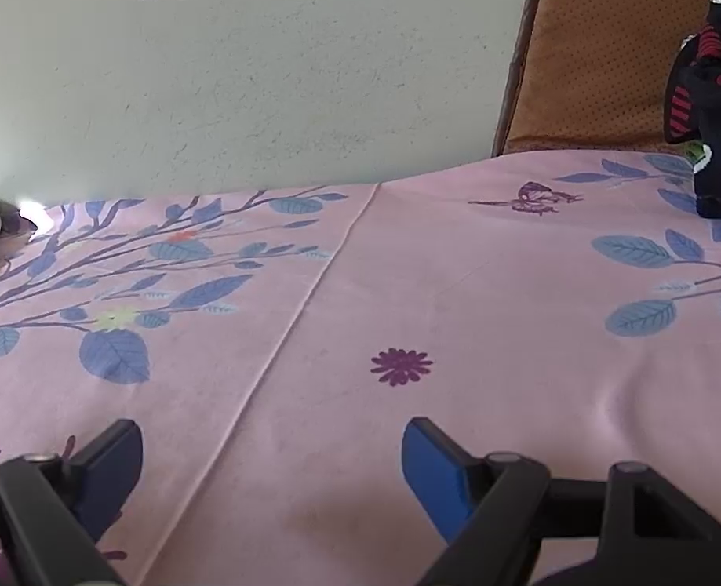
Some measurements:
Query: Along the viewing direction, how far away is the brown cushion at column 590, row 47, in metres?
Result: Roughly 0.428 m.
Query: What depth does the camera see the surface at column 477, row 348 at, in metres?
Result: Estimated at 0.238 m.
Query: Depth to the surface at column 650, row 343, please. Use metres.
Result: 0.216 m from the camera.
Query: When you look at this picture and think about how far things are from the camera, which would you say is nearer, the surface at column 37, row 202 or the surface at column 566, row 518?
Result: The nearer one is the surface at column 566, row 518.
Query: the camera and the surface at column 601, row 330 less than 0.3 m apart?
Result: yes
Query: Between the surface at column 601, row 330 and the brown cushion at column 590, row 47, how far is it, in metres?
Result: ~0.305 m
